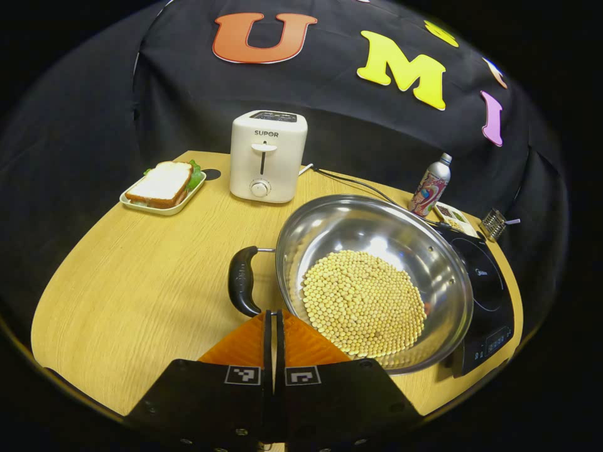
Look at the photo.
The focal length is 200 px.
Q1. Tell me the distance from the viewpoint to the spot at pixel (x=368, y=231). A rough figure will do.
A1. around 310 mm

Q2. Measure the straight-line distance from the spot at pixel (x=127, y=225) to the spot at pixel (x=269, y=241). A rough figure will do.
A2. around 237 mm

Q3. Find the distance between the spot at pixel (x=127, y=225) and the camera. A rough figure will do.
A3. around 232 mm

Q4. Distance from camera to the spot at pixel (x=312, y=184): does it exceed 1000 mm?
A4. nope

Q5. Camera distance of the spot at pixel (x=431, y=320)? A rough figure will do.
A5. around 216 mm

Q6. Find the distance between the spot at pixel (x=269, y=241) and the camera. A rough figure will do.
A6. around 288 mm

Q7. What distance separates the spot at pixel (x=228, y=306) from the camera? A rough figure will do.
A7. around 194 mm

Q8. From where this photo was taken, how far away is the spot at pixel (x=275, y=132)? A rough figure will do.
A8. around 262 mm

